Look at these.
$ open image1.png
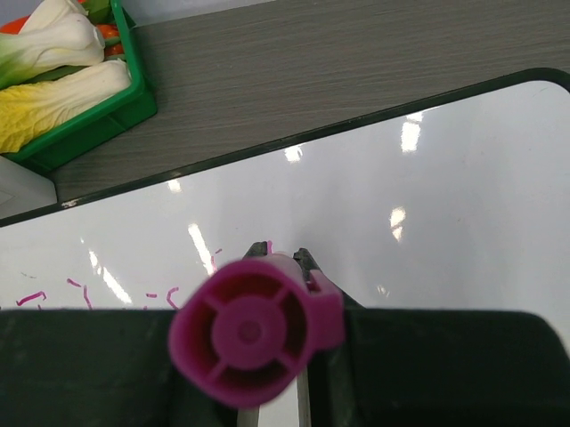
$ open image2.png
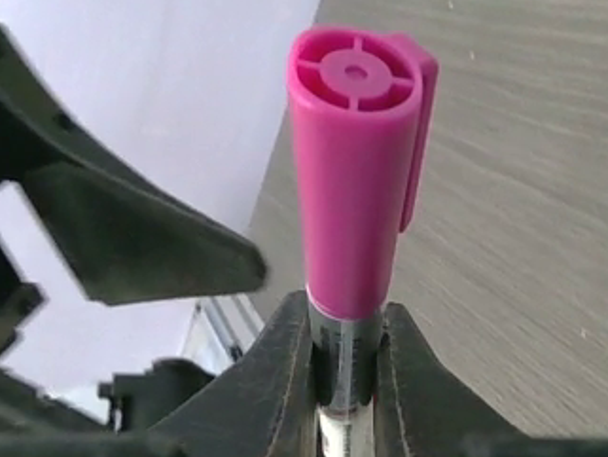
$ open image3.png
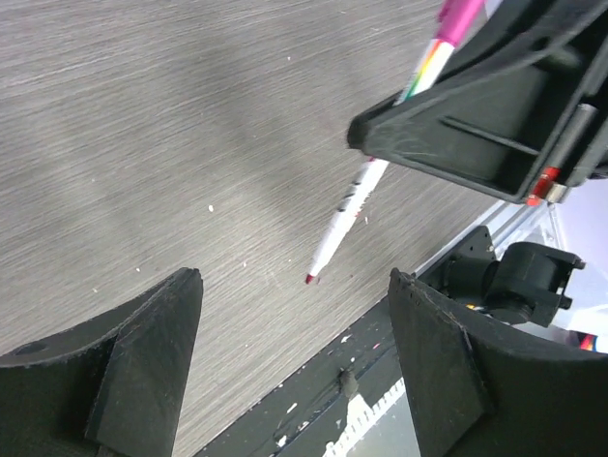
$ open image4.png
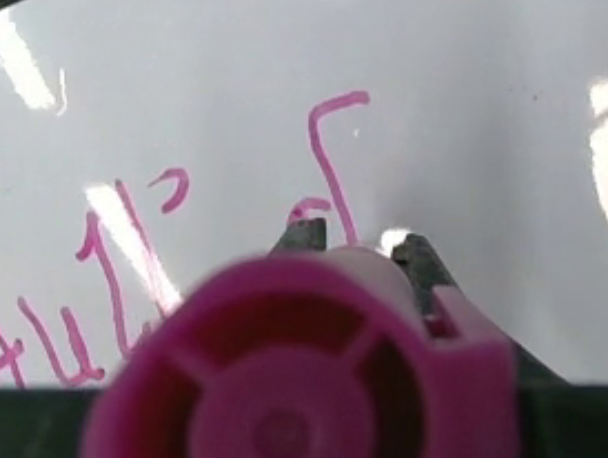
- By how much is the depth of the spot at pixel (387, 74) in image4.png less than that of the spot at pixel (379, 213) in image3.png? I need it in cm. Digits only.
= 27.5
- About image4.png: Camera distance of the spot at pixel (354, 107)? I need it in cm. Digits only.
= 18.3
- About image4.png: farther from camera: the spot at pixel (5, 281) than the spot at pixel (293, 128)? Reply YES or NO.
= YES
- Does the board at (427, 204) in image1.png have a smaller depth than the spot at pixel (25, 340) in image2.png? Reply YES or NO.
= YES
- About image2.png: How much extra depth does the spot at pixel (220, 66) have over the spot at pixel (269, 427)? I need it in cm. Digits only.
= 69.4
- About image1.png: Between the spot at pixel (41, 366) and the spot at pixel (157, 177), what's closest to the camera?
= spot at pixel (41, 366)
